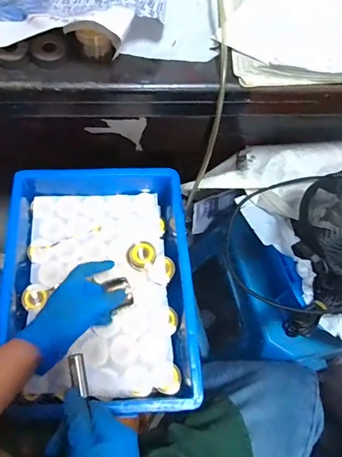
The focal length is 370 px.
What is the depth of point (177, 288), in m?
0.514
